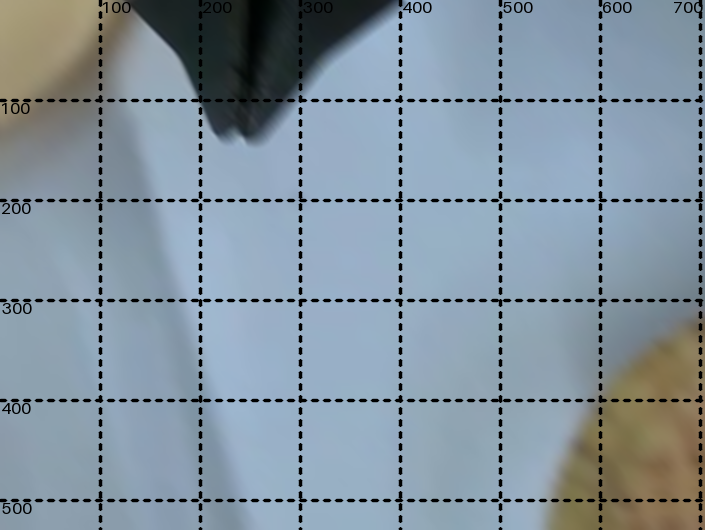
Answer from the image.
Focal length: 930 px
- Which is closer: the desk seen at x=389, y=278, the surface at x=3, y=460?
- the surface at x=3, y=460
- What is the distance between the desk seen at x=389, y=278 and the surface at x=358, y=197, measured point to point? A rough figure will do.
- about 1 inch
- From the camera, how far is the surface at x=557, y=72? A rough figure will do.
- about 11 inches
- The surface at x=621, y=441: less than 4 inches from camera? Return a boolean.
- false
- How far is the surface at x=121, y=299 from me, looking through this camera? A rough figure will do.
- about 13 inches
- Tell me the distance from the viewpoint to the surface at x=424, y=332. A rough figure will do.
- about 11 inches
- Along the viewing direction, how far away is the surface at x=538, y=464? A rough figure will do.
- about 11 inches
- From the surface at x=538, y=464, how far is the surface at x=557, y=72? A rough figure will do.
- about 4 inches
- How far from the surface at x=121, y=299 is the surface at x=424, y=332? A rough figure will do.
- about 4 inches
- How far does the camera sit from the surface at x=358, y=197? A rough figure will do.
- about 12 inches
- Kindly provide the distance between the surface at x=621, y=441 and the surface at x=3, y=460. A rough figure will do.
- about 6 inches
